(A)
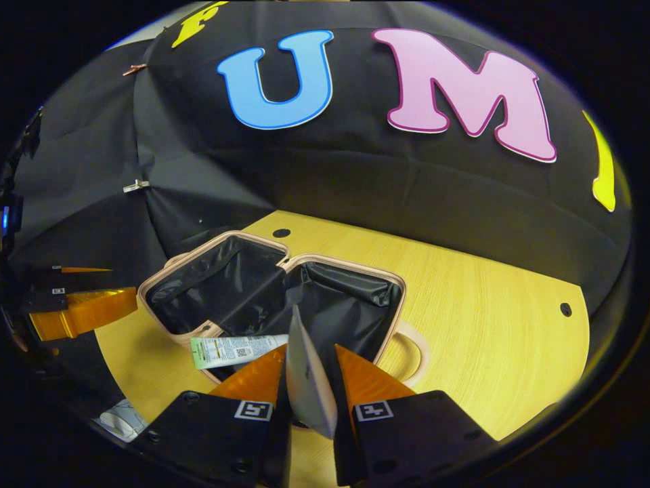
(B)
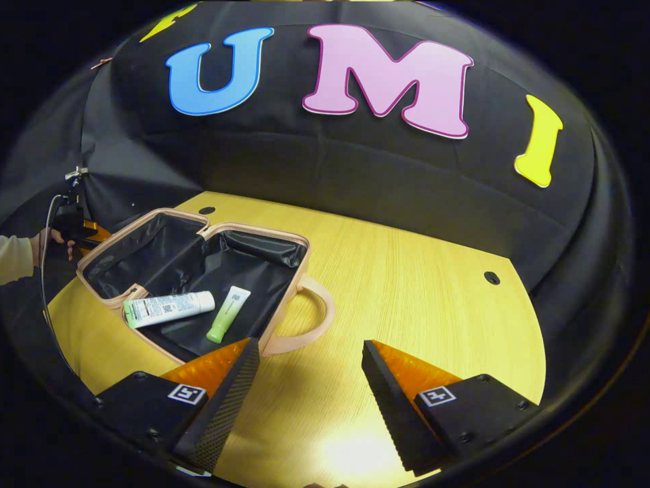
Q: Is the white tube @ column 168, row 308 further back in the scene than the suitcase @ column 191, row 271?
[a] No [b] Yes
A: [a] No
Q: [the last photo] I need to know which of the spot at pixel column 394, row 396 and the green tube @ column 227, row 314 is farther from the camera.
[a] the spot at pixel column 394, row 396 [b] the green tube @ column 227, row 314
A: [b] the green tube @ column 227, row 314
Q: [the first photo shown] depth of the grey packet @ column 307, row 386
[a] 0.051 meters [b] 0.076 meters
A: [b] 0.076 meters
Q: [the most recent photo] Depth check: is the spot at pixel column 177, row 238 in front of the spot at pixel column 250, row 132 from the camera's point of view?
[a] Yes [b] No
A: [a] Yes
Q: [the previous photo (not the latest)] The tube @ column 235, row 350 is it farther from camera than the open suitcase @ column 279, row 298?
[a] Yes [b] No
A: [b] No
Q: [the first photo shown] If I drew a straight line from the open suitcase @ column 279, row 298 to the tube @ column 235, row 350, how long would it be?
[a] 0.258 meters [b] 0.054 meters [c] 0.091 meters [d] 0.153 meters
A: [d] 0.153 meters
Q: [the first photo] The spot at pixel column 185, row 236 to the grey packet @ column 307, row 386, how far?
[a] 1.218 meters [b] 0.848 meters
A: [b] 0.848 meters
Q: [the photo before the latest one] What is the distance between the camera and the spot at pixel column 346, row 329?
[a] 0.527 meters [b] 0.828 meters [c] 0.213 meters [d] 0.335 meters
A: [d] 0.335 meters
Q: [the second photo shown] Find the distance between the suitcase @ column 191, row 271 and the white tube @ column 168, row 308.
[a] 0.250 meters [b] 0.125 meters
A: [b] 0.125 meters
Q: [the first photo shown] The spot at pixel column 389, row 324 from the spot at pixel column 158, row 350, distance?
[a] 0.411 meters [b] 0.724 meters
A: [a] 0.411 meters
